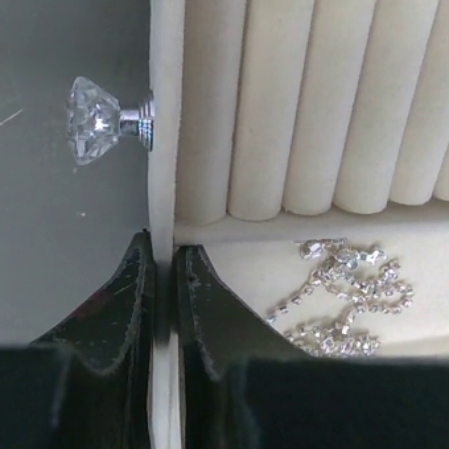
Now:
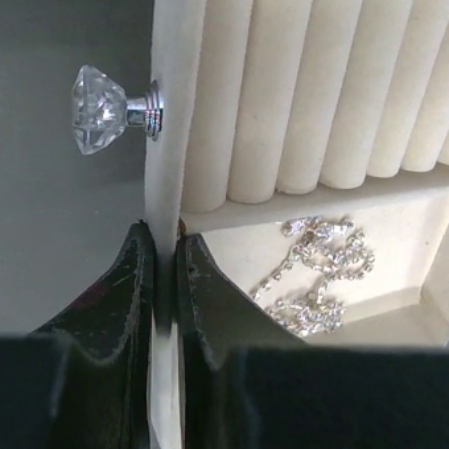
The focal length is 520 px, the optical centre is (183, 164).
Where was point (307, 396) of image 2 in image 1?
on the gripper
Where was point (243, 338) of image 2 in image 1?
on the gripper
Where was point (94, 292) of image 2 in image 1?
on the gripper
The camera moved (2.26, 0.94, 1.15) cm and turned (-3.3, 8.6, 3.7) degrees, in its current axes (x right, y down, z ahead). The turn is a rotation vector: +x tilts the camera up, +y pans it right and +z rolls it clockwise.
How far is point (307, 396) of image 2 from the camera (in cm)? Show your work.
Match in image 1: it moves with the camera, so can't triangulate
Depth: about 3.2 cm
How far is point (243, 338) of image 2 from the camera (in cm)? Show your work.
Match in image 1: it moves with the camera, so can't triangulate
Depth: about 7.4 cm
